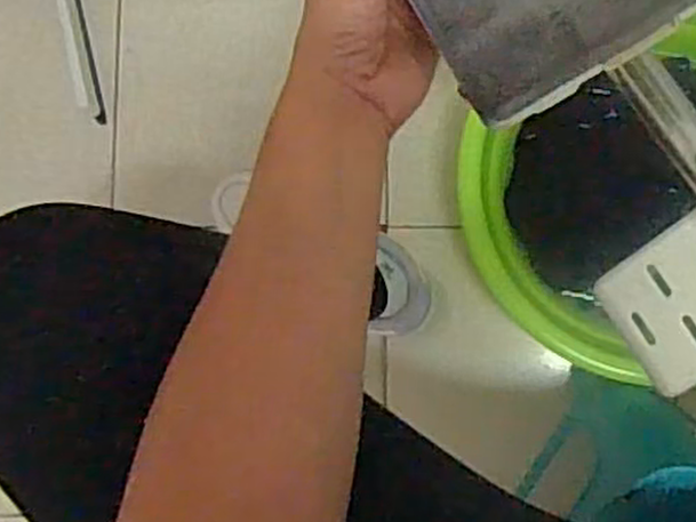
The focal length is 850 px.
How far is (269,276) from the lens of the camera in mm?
396

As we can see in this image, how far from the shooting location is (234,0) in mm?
938

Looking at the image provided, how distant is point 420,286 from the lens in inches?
32.84

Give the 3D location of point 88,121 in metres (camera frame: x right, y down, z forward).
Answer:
(-0.272, -0.153, 0.945)

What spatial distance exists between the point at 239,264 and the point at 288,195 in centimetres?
3.8

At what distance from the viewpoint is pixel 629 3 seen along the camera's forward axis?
1.098 feet

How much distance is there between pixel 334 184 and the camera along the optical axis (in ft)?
1.328

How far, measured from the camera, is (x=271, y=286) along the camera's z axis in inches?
15.57

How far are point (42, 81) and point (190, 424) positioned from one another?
68.2 centimetres

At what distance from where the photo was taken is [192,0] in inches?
37.04

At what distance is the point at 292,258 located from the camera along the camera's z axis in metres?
0.398

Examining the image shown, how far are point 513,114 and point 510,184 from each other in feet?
1.723

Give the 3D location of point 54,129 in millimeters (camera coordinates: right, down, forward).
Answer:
(-312, -146, 961)

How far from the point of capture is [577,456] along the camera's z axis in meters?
0.725

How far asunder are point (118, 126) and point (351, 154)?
60.2 centimetres

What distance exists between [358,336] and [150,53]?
643mm

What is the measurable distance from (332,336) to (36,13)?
67.8 cm

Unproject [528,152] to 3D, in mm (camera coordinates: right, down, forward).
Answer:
(189, -113, 858)
